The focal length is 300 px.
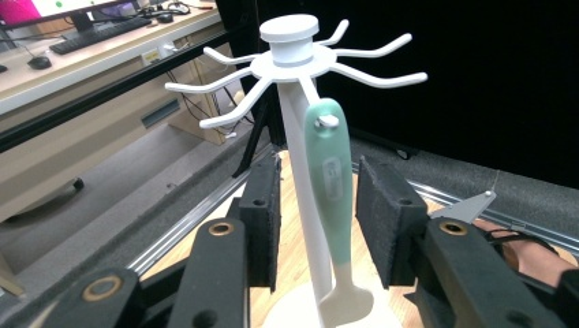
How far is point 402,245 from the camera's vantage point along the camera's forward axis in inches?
3.04

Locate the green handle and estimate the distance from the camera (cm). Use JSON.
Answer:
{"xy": [331, 185], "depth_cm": 9.8}

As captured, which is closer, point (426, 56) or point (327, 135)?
point (327, 135)

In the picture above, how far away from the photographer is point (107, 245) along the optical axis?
4.483 ft

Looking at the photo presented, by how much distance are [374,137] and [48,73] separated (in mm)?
1469

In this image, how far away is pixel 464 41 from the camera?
1.07 meters

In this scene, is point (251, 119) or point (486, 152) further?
point (251, 119)

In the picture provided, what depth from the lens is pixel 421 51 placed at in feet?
3.87

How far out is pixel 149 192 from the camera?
1611 mm

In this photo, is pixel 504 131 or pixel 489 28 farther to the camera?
pixel 504 131

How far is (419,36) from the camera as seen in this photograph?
1.14 meters

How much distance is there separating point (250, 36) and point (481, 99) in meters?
1.00

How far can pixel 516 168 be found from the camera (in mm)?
1299

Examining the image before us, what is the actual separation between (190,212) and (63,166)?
1.832 ft

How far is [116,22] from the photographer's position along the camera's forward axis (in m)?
1.45

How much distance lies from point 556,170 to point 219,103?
1.86 meters

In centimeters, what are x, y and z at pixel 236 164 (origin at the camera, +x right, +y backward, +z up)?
(-30.3, -170.3, -0.2)

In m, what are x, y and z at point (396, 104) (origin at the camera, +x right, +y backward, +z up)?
(0.509, -1.410, 0.284)
